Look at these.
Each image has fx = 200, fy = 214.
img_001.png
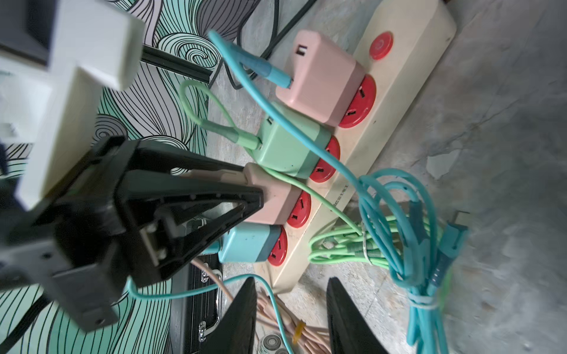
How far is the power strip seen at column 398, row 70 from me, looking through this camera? 120 mm
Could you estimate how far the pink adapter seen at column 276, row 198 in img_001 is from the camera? 165 mm
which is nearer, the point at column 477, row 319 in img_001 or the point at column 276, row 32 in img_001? the point at column 477, row 319 in img_001
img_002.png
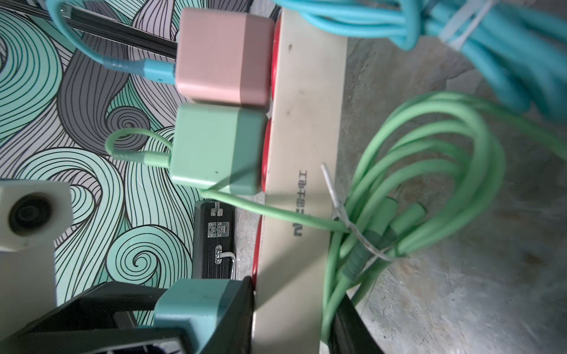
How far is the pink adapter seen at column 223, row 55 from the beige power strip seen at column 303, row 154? 52 mm
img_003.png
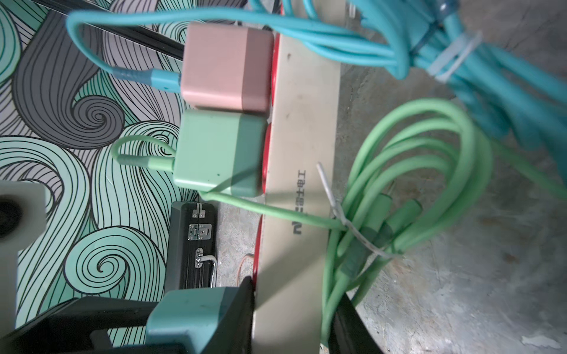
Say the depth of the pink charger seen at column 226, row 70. 90 mm
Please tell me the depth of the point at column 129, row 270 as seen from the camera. 486 mm
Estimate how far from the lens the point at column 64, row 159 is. 434 mm
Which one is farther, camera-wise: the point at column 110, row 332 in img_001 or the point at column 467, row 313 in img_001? the point at column 110, row 332 in img_001
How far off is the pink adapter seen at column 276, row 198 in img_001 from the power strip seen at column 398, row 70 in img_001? 118 mm
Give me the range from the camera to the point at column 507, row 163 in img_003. 99 mm
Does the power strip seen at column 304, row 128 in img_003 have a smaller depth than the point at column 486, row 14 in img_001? yes
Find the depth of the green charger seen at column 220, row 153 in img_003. 95 mm
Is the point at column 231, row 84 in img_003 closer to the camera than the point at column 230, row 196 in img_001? yes
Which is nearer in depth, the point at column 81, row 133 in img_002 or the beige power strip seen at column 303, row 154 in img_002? the beige power strip seen at column 303, row 154 in img_002
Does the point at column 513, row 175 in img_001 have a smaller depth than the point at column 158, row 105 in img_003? yes
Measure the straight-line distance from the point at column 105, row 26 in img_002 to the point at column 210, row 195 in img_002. 698 mm
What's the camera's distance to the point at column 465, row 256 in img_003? 109 mm
